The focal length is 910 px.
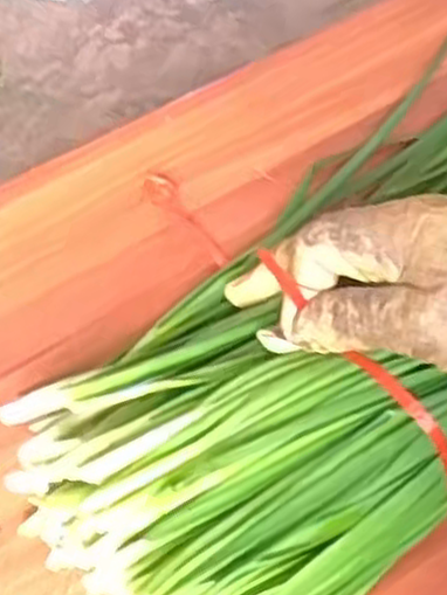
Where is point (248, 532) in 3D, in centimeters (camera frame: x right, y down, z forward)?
(0.9, 8.1, 30.9)

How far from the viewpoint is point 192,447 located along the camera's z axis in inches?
12.73

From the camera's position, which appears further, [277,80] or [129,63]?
[129,63]

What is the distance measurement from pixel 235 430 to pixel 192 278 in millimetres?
137

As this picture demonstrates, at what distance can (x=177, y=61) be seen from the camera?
947mm

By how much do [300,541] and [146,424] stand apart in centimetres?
7.1

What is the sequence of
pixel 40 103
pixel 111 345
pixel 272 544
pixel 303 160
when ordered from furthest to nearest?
pixel 40 103
pixel 303 160
pixel 111 345
pixel 272 544

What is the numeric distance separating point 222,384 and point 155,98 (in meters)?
0.62

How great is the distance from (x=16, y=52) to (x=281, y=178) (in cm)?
57.0

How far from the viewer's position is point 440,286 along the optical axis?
0.32 m

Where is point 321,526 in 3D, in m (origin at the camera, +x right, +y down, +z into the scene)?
(0.035, 0.081, 0.318)

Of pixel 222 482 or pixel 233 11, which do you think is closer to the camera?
pixel 222 482

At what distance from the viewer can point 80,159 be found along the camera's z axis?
490mm

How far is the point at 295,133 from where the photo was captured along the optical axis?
1.619 ft

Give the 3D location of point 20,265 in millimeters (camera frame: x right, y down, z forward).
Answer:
(-100, -15, 454)

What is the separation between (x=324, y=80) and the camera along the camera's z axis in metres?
0.51

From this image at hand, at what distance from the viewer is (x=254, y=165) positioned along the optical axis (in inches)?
18.95

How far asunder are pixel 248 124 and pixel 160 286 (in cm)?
11.0

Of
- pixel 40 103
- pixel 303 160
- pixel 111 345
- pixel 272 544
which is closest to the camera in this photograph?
pixel 272 544

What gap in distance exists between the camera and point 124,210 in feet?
1.51

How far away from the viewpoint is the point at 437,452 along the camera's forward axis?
0.34 meters

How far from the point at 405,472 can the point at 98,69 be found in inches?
27.94

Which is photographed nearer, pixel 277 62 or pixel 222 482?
pixel 222 482
